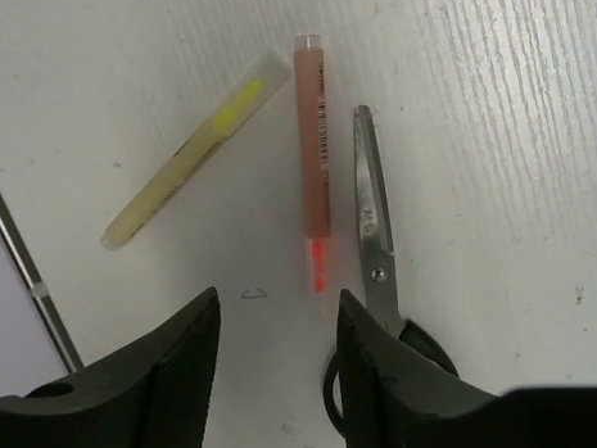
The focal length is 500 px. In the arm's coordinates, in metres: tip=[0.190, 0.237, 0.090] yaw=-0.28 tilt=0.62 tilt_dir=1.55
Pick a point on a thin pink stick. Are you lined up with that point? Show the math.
Thin pink stick: pixel (312, 141)
Spot straight below the gripper: (314, 236)
Error right in the image ≈ -0.001 m
Error up in the image ≈ 0.041 m
Image right, in the arm's axes = (cos(yaw), sin(yaw)) = (cos(-0.28), sin(-0.28)) = (0.961, -0.276)
Image up, in the arm's axes = (-sin(yaw), cos(yaw)) = (0.276, 0.961)
Move = error right × image right + error up × image up = -0.001 × (0.961, -0.276) + 0.041 × (0.276, 0.961) = (0.010, 0.040) m
Target = tip + move = (0.190, 0.237) + (0.010, 0.040) = (0.200, 0.277) m
Length of the move = √(0.010² + 0.040²) = 0.041 m
Lined up (within 0.02 m)? 0.041 ≥ 0.02, so no
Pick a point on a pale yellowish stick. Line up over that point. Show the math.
Pale yellowish stick: pixel (193, 153)
Spot straight below the gripper: (314, 236)
Error right in the image ≈ -0.054 m
Error up in the image ≈ 0.035 m
Image right, in the arm's axes = (cos(yaw), sin(yaw)) = (cos(-0.28), sin(-0.28)) = (0.961, -0.276)
Image up, in the arm's axes = (-sin(yaw), cos(yaw)) = (0.276, 0.961)
Move = error right × image right + error up × image up = -0.054 × (0.961, -0.276) + 0.035 × (0.276, 0.961) = (-0.042, 0.049) m
Target = tip + move = (0.190, 0.237) + (-0.042, 0.049) = (0.148, 0.286) m
Length of the move = √((-0.042)² + 0.049²) = 0.065 m
Lined up already (within 0.02 m)? 0.065 ≥ 0.02, so no
